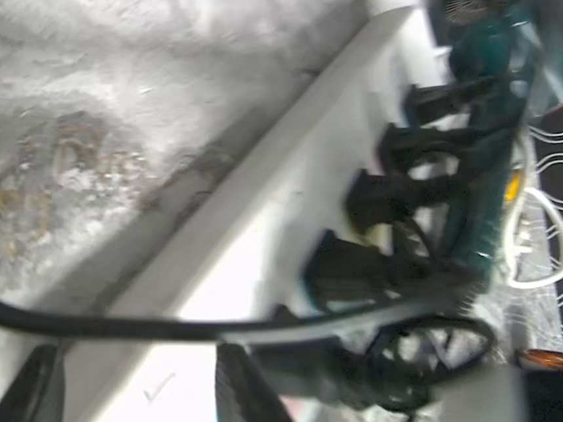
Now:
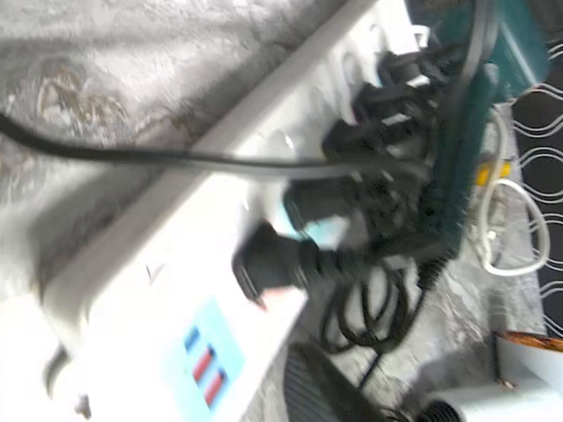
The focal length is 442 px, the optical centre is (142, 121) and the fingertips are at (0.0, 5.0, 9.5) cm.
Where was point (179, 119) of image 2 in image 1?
[204, 167]
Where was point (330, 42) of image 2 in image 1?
[350, 78]
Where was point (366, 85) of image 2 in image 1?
[391, 126]
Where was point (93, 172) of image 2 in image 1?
[115, 238]
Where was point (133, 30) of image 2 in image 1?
[155, 73]
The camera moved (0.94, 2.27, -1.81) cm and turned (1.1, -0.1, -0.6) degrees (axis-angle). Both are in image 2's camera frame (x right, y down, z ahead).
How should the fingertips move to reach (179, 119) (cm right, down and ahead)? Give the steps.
In image 1: (204, 167)
Lens distortion: small
Corrected for the turn = (204, 167) rotated by (-1.1, 0.1, 0.6) degrees = (204, 176)
Parallax in y = 176 - 119 = 57 px
Pixels from centre = 176 - 121 = 55 px
Depth = (focal length * move down - pixels from centre * move ahead) / parallax = (442 * 2.27 - 55 * (-1.81)) / 57 = (1003.34 - (-99.55)) / 57 = 1102.89 / 57 = 19.3 cm
Right of the camera = (x - centre x) * depth / focal length = (179 - 142) * 19.3 / 442 = 1.6 cm
Down from the camera = (y - centre y) * depth / focal length = (119 - 121) * 19.3 / 442 = -0.1 cm
Offset = (right, down, depth) - fingertips = (1.6, -0.1, 19.3) - (0.0, 5.0, 9.5) = (1.6, -5.1, 9.8) cm
Between the fingers? no
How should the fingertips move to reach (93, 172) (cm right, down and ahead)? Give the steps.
In image 1: (115, 238)
Lens distortion: small
Corrected for the turn = (115, 238) rotated by (-1.1, 0.1, 0.6) degrees = (114, 247)
Parallax in y = 247 - 172 = 75 px
Pixels from centre = 247 - 121 = 126 px
Depth = (focal length * move down - pixels from centre * move ahead) / parallax = (442 * 2.27 - 126 * (-1.81)) / 75 = (1003.34 - (-228.06)) / 75 = 1231.4 / 75 = 16.4 cm
Right of the camera = (x - centre x) * depth / focal length = (93 - 142) * 16.4 / 442 = -1.8 cm
Down from the camera = (y - centre y) * depth / focal length = (172 - 121) * 16.4 / 442 = 1.9 cm
Offset = (right, down, depth) - fingertips = (-1.8, 1.9, 16.4) - (0.0, 5.0, 9.5) = (-1.8, -3.1, 6.9) cm
Between the fingers? no
